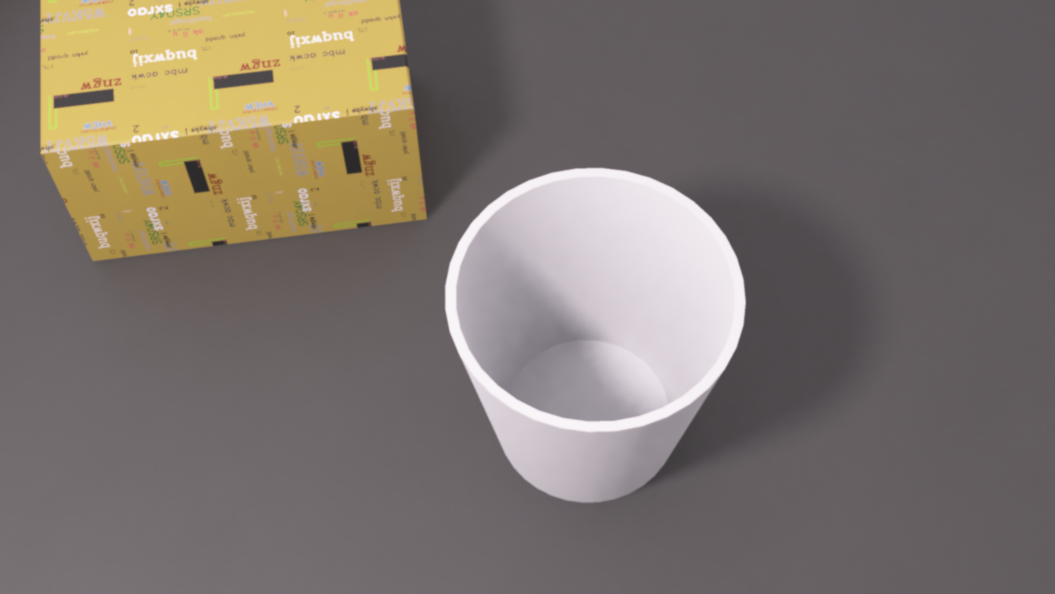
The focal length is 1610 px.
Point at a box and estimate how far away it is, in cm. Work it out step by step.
Pixel: (226, 120)
Endpoints: (40, 133), (410, 90)
Span in the image = √((410 - 40)² + (133 - 90)²) = 372 px
Actual span ≈ 12.1 cm
Distance = focal length × actual span / span in the image = 1610 × 12.1 / 372 = 52.4 cm
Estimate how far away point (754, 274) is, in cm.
58.2
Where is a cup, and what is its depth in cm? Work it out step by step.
Pixel: (593, 325)
Endpoints: (502, 446), (667, 186)
Span in the image = √((667 - 502)² + (446 - 186)²) = 308 px
Actual span ≈ 9.7 cm
Distance = focal length × actual span / span in the image = 1610 × 9.7 / 308 = 50.7 cm
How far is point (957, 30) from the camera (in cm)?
63.4
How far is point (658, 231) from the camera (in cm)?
50.8
